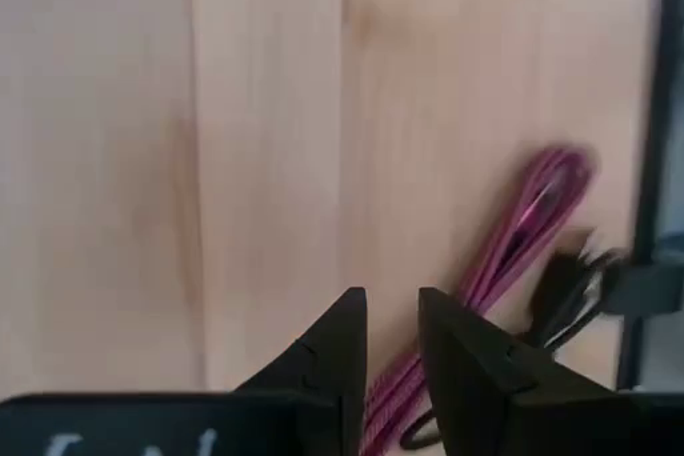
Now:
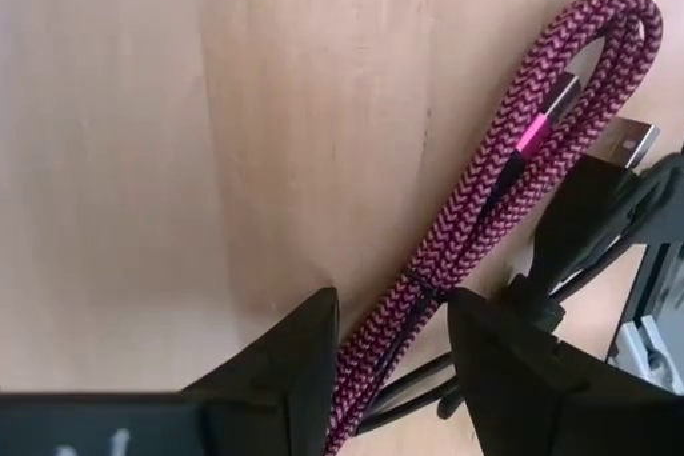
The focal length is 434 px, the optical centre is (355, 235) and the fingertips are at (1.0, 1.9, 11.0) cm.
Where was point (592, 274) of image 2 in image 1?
[573, 331]
